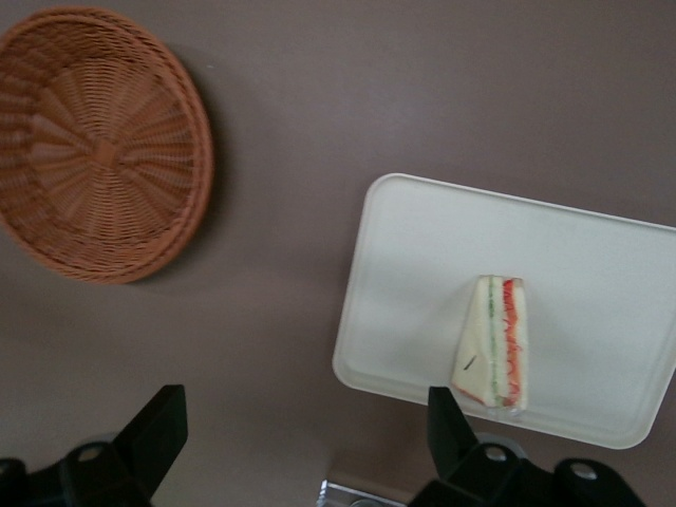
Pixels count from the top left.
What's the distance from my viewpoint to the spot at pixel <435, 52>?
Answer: approximately 17.0 inches
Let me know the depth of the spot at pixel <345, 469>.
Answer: approximately 21.3 inches
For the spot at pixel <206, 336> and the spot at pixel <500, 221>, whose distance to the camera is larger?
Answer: the spot at pixel <206, 336>
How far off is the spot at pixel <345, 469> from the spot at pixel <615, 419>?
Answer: approximately 13.3 inches
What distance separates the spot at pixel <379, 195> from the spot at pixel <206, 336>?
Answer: approximately 11.2 inches
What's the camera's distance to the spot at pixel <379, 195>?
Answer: approximately 18.3 inches
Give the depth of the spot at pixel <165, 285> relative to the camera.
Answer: approximately 20.6 inches
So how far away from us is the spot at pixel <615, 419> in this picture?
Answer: approximately 19.1 inches
